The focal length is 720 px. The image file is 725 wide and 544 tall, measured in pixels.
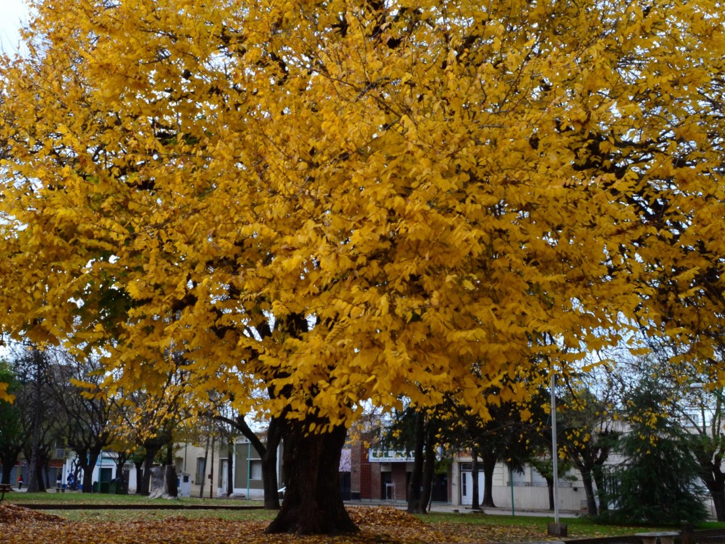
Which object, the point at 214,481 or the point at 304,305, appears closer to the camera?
the point at 304,305

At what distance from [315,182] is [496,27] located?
2646mm

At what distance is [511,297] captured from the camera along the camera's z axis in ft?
19.6

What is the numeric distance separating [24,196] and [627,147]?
6.43m

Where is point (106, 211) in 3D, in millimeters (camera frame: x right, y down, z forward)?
(-2755, -650, 7875)

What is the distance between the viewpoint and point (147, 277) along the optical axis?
6954 mm

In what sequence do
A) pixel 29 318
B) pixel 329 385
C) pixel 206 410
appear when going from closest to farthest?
pixel 329 385
pixel 29 318
pixel 206 410

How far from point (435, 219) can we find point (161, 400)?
43.1ft

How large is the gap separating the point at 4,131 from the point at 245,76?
144 inches

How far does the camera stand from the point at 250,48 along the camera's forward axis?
8710mm

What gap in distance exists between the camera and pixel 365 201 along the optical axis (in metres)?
5.79

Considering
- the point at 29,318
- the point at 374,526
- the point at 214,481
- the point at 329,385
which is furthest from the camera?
the point at 214,481

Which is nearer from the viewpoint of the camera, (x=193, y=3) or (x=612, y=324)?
(x=612, y=324)

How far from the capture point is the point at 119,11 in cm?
806

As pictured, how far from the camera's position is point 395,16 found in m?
10.00

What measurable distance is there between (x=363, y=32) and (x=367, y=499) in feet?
168

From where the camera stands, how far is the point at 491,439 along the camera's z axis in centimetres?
2737

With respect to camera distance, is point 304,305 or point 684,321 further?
point 684,321

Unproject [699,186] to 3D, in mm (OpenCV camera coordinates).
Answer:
(3266, -832, 6929)

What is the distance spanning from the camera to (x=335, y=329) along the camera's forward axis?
551 cm

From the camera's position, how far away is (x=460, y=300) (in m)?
6.03

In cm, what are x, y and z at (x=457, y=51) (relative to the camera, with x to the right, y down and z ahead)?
(111, -256, 839)

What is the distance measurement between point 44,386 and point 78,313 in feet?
126
